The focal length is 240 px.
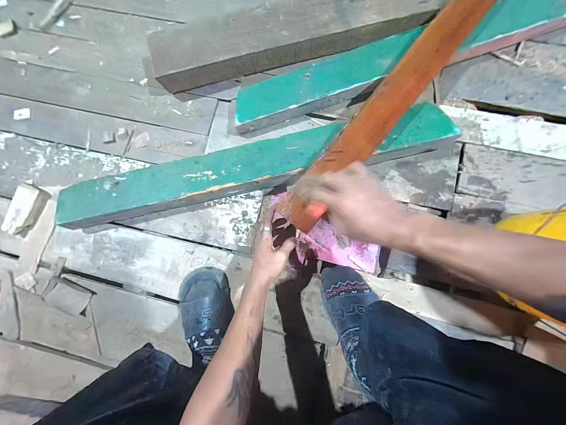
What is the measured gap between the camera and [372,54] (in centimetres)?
58.7

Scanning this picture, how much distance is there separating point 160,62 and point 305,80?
1.150 feet

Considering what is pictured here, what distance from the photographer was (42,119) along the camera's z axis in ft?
2.18

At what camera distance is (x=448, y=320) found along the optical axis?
554 mm

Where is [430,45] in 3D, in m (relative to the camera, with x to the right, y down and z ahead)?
(0.325, -0.366, 0.525)

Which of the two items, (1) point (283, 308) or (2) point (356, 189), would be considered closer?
(2) point (356, 189)

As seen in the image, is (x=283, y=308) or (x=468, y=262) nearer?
(x=468, y=262)

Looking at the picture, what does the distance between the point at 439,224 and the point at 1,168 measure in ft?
3.38

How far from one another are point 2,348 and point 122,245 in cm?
40.9

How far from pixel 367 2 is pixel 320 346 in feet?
2.73

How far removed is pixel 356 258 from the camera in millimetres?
592

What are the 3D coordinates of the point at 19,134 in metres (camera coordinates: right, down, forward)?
(-0.730, -0.216, 0.663)

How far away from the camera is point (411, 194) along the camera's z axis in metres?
0.60

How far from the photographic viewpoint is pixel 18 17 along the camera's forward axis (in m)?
0.70

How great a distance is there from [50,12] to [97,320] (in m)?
0.89

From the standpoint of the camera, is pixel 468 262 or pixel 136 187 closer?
pixel 468 262

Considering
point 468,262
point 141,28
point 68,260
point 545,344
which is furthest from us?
point 141,28

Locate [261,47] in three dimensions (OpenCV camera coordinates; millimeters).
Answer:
(-51, -394, 569)

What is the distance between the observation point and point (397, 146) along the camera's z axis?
54.0 cm

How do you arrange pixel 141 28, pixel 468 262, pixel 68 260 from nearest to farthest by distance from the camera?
pixel 468 262 < pixel 68 260 < pixel 141 28

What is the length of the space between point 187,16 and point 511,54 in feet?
2.86

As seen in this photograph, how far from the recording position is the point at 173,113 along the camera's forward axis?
0.66 meters

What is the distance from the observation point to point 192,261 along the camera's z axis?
61.1 cm
